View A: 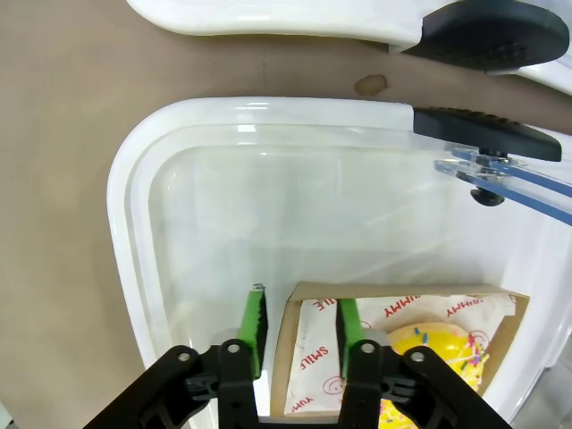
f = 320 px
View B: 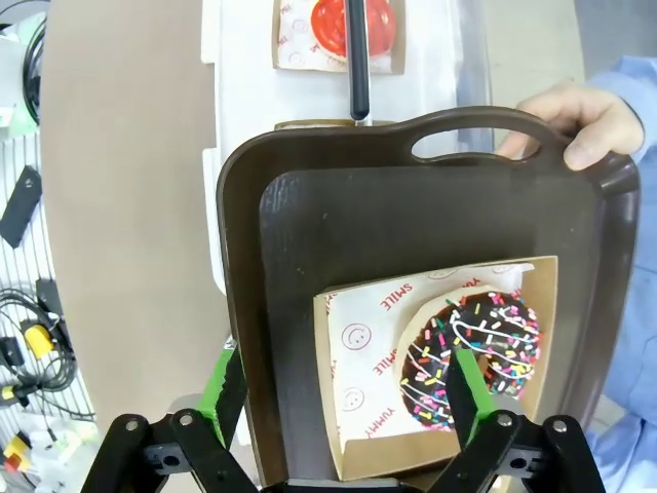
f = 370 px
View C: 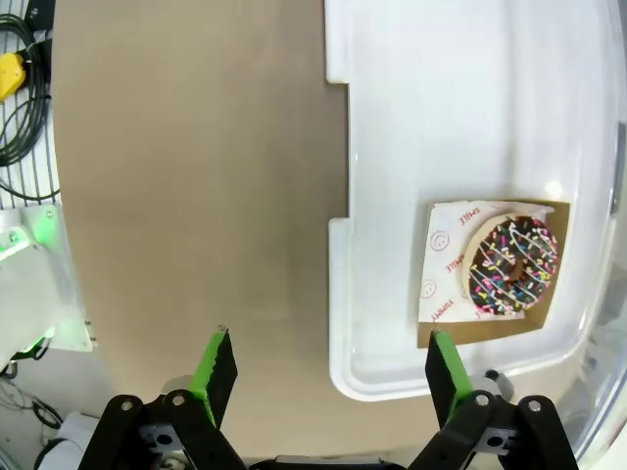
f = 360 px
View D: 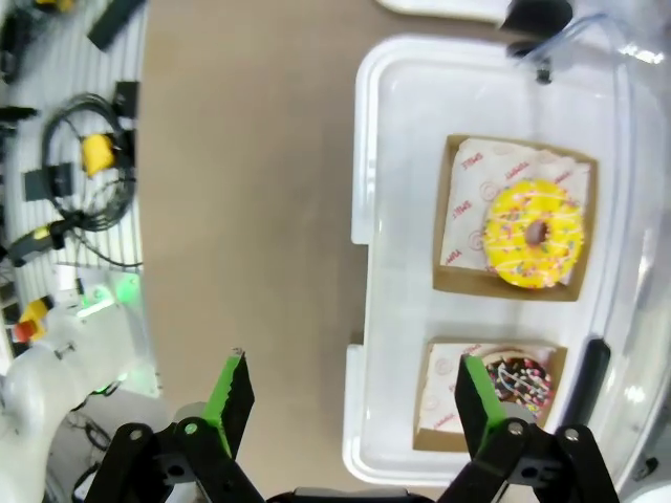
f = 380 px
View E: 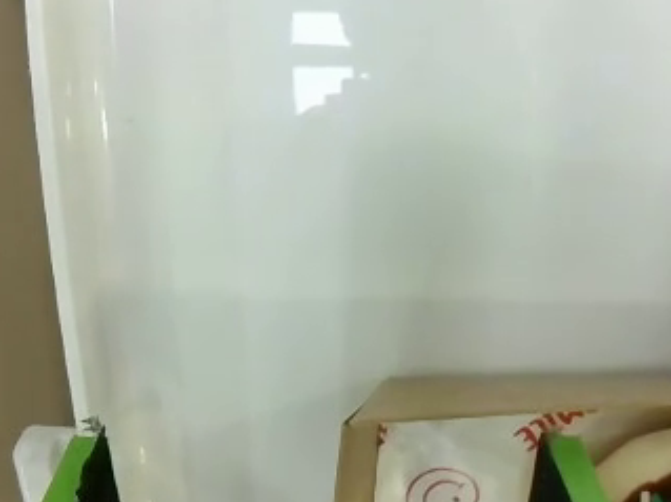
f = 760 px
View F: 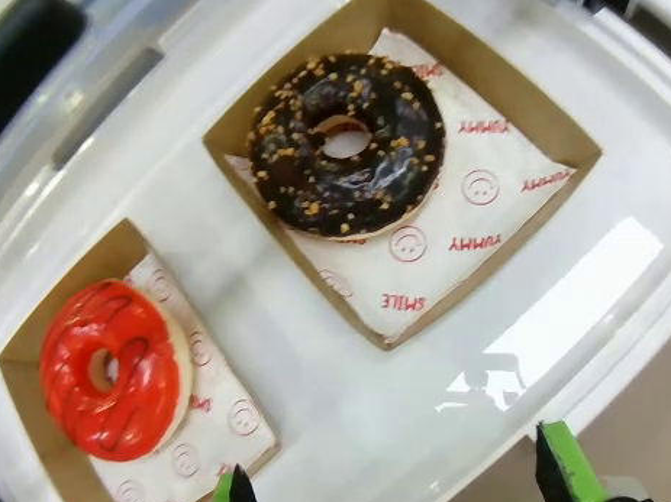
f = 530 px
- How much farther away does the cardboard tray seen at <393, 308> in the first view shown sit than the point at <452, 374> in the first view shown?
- 92 millimeters.
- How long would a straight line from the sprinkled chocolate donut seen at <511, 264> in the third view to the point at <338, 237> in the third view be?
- Best guess: 147 millimeters.
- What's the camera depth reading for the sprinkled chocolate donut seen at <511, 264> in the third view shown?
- Close to 266 millimeters.
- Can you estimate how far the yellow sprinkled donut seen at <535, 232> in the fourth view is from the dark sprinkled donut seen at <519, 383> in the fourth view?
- Just about 141 millimeters.
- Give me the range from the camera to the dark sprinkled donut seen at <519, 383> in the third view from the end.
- Depth: 319 millimeters.
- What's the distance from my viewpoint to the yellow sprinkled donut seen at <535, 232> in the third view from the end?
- 295 millimeters, roughly.
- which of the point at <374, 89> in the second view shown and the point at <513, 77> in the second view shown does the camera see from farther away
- That's the point at <513, 77> in the second view shown.
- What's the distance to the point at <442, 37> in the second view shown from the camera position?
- 385 millimeters from the camera.
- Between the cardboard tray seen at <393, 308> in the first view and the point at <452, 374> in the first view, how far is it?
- 93 millimeters or so.
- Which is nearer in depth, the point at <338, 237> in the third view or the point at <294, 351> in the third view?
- The point at <338, 237> in the third view is in front.
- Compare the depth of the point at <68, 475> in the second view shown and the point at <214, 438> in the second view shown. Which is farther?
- That would be the point at <68, 475> in the second view shown.
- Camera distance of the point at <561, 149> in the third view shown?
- Somewhere near 275 millimeters.
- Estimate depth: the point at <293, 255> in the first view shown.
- Maybe 162 millimeters.
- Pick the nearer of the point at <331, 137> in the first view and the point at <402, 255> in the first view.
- Should be the point at <331, 137> in the first view.
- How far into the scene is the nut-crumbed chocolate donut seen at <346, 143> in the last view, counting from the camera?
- About 257 millimeters from the camera.
